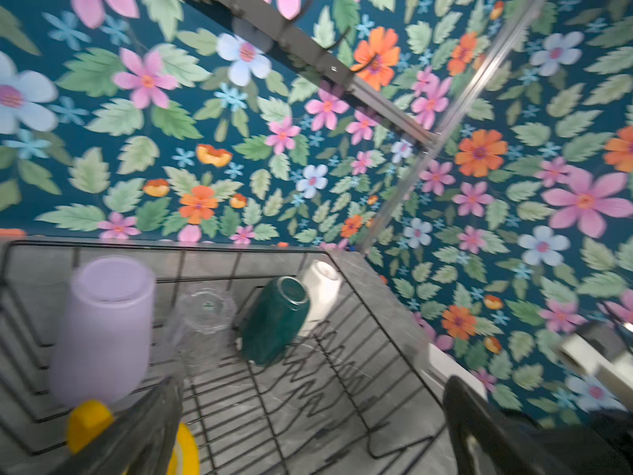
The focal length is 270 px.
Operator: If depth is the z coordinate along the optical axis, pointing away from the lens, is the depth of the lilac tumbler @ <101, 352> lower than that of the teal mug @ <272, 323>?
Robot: Yes
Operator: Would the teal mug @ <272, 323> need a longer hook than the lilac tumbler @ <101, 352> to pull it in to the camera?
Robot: Yes
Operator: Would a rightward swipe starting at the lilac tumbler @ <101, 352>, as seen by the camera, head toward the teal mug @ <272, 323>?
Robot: Yes
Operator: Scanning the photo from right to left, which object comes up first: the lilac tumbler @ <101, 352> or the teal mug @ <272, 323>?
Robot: The teal mug
